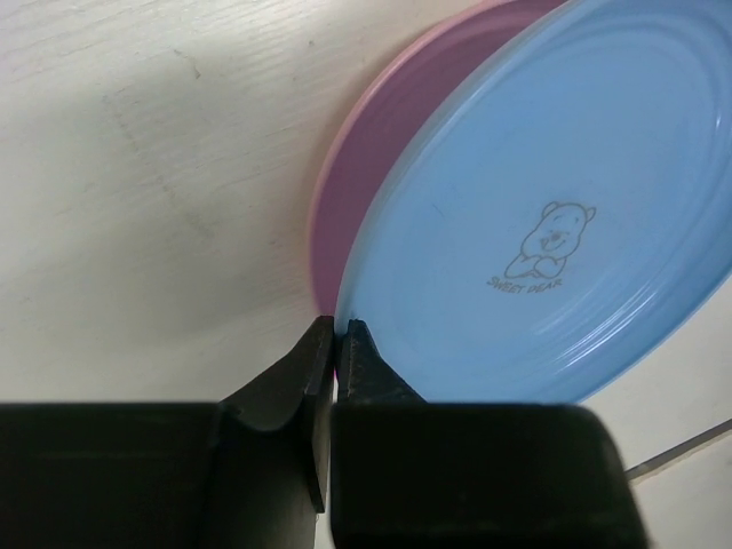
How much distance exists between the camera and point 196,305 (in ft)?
0.661

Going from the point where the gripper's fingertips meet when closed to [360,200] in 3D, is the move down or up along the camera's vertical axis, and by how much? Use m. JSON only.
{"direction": "up", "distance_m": 0.051}

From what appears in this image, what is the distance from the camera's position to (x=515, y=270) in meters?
0.177

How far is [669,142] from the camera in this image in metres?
0.163

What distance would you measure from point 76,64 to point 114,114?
18 millimetres

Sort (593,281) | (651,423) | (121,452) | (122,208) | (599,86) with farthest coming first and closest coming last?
1. (651,423)
2. (593,281)
3. (122,208)
4. (599,86)
5. (121,452)

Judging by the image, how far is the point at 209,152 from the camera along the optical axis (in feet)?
0.561

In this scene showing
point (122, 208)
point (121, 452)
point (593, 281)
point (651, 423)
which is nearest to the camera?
point (121, 452)

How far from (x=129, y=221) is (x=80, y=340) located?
2.38 inches

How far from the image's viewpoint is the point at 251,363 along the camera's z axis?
0.227 m

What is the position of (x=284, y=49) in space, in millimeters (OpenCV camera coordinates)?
(-26, -83, 161)

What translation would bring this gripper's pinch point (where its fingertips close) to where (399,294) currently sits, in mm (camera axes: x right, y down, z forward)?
(20, -11, 7)

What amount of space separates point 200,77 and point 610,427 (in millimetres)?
396

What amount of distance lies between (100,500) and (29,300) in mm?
186

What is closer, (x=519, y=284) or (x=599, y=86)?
(x=599, y=86)

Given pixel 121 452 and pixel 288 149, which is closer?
pixel 121 452

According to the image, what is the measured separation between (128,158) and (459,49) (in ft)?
0.438

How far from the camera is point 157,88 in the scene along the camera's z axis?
0.155 metres

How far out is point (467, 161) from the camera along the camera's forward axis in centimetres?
13.6

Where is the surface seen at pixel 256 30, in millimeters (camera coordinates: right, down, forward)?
(-35, -87, 156)

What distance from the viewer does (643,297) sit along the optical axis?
8.37 inches

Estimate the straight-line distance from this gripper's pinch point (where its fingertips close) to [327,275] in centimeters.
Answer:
6.8

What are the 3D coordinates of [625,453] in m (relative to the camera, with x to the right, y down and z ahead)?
(0.245, 0.160, 0.407)

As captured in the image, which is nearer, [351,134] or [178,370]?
[351,134]

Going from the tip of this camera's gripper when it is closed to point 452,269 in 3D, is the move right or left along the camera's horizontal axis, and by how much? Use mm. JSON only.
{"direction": "right", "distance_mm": 40}

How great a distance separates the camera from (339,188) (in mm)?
193

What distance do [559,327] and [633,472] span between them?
1.079 ft
